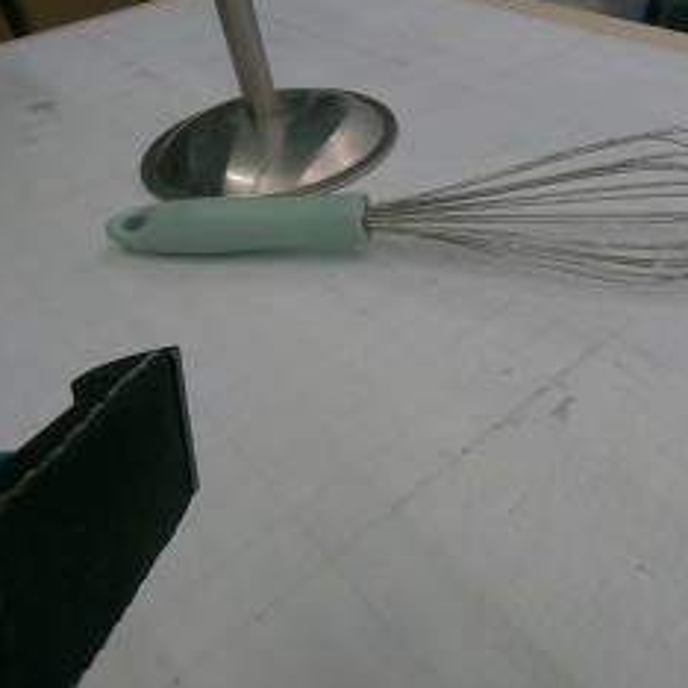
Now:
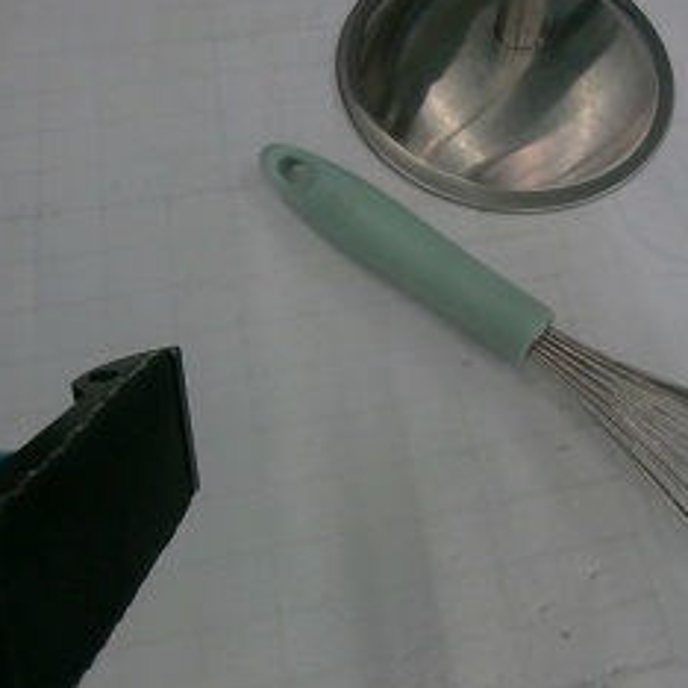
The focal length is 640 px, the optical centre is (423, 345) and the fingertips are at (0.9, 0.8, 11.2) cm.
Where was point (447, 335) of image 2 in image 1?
[306, 268]
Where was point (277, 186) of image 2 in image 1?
[128, 245]
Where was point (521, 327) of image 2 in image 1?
[348, 214]
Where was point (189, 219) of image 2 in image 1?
[62, 295]
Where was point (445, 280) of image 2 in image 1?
[281, 220]
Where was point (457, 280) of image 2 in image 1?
[289, 215]
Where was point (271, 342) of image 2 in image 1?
[167, 327]
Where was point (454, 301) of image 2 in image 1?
[295, 229]
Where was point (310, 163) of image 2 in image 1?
[146, 211]
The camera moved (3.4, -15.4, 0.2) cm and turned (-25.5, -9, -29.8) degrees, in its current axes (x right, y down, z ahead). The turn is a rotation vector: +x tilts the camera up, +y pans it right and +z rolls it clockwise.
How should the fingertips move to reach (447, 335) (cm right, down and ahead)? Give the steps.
Match in image 1: (306, 268)
Lens distortion: small
With the camera's turn undone = (306, 268) rotated by (25.5, 9, 29.8) degrees = (538, -77)
Shift in y = -77 - 335 = -412 px
Pixels from centre = -77 - 345 = -422 px
Depth = (focal length * move down - pixels from centre * move ahead) / shift = (640 * (-15.4) - (-422) * 0.2) / (-412) = (-9856 - (-84.4)) / (-412) = -9771.6 / (-412) = 23.7 cm
Right of the camera = (x - centre x) * depth / focal length = (447 - 423) * 23.7 / 640 = 0.9 cm
Down from the camera = (y - centre y) * depth / focal length = (335 - 345) * 23.7 / 640 = -0.4 cm
Offset = (right, down, depth) - fingertips = (0.9, -0.4, 23.7) - (0.9, 0.8, 11.2) = (0.0, -1.2, 12.5) cm
Between the fingers? no
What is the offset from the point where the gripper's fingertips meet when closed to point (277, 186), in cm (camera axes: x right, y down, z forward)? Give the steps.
Match in image 1: (128, 245)
Lens distortion: small
With the camera's turn undone = (128, 245) rotated by (25.5, 9, 29.8) degrees = (369, -210)
Shift in y = -210 - 186 = -396 px
Pixels from centre = -210 - 345 = -555 px
Depth = (focal length * move down - pixels from centre * move ahead) / shift = (640 * (-15.4) - (-555) * 0.2) / (-396) = (-9856 - (-111)) / (-396) = -9745 / (-396) = 24.6 cm
Right of the camera = (x - centre x) * depth / focal length = (277 - 423) * 24.6 / 640 = -5.6 cm
Down from the camera = (y - centre y) * depth / focal length = (186 - 345) * 24.6 / 640 = -6.1 cm
Offset = (right, down, depth) - fingertips = (-5.6, -6.1, 24.6) - (0.9, 0.8, 11.2) = (-6.5, -6.9, 13.4) cm
Between the fingers? no
